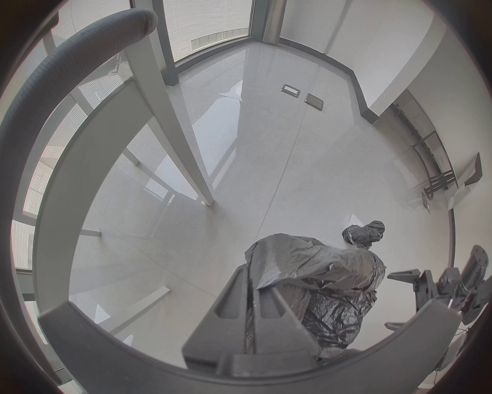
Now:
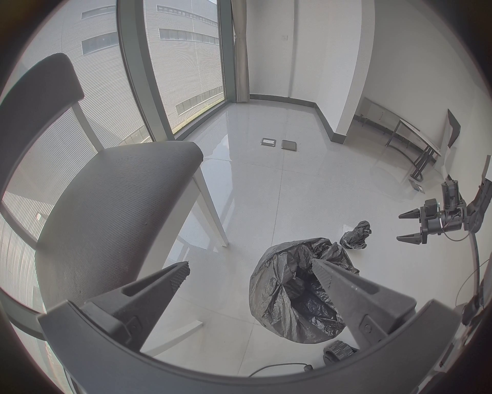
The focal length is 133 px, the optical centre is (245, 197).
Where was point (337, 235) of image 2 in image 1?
[342, 224]
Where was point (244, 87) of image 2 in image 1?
[275, 29]
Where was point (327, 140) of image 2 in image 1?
[356, 113]
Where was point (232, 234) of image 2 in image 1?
[221, 192]
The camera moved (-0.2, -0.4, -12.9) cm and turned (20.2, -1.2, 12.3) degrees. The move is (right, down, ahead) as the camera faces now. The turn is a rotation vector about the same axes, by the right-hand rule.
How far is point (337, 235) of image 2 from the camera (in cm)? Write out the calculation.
Same point in image 1: (342, 224)
Lens distortion: too large to triangulate
Depth ≈ 53.9 cm
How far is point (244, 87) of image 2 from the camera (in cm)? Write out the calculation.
Same point in image 1: (275, 29)
Lens distortion: too large to triangulate
Depth ≈ 162.2 cm
